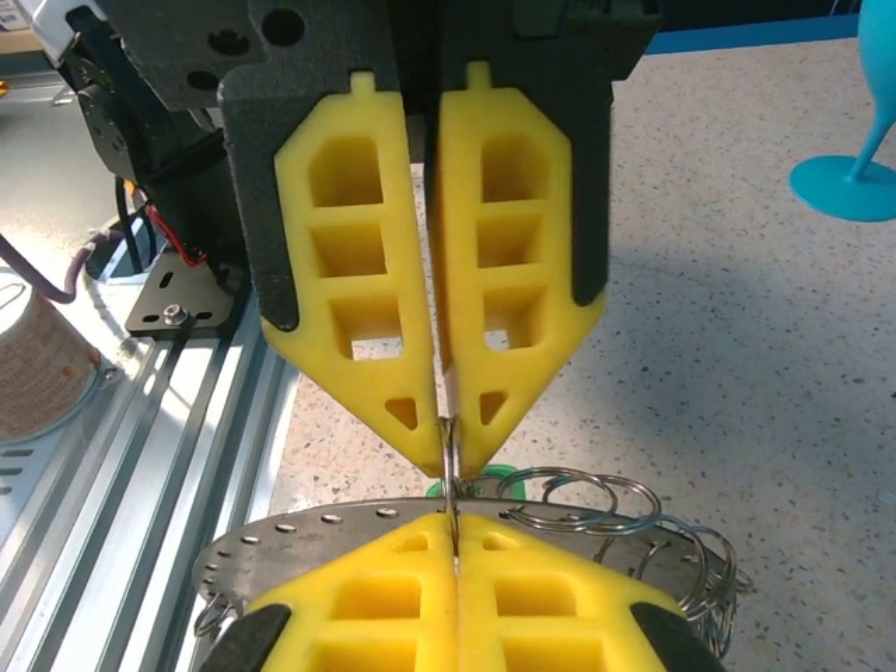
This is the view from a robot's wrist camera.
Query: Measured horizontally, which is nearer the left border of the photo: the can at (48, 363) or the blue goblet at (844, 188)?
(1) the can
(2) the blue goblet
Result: 1
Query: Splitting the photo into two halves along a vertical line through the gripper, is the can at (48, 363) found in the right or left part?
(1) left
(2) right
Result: 1
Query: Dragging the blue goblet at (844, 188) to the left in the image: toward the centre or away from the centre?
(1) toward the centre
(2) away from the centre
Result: 1
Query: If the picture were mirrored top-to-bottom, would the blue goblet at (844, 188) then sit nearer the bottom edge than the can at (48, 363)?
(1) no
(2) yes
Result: 2
